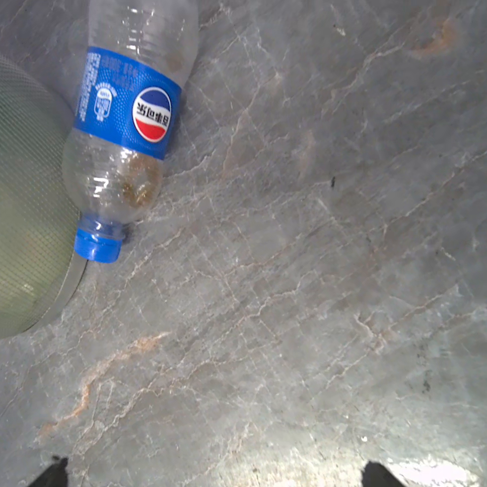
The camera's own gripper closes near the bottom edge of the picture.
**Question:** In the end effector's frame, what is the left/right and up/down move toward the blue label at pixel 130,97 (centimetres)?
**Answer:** You'd move 4.3 centimetres to the left and 9.1 centimetres up.

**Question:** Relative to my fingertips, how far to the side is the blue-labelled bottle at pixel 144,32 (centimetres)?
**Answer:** Roughly 3.5 centimetres to the left.

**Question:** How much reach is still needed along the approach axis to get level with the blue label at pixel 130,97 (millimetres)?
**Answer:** Approximately 148 millimetres.

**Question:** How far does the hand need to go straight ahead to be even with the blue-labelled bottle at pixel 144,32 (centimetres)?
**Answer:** Close to 15.9 centimetres.

